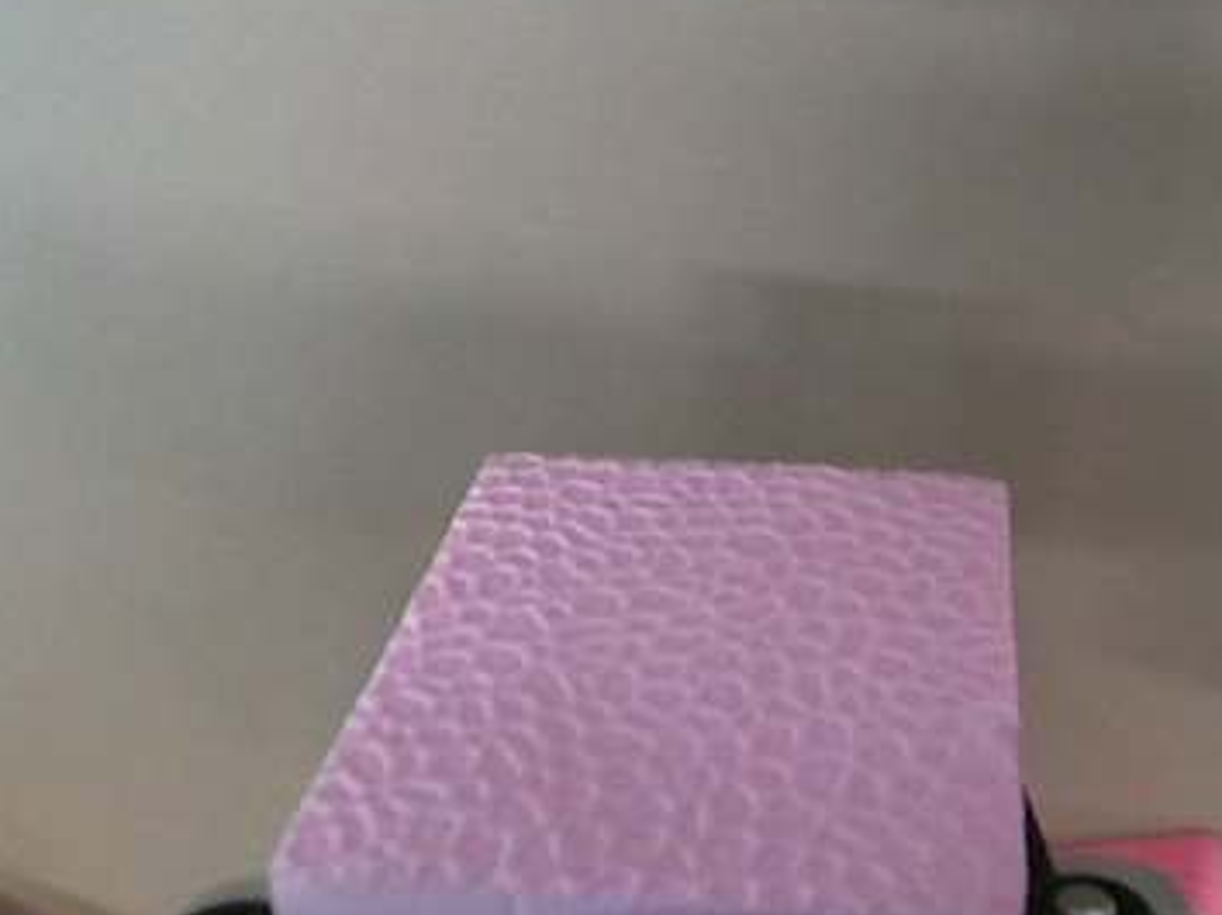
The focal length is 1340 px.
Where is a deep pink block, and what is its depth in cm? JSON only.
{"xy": [654, 837], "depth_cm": 10.8}
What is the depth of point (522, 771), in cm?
11.4
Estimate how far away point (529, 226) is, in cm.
25.2
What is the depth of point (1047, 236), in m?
0.21
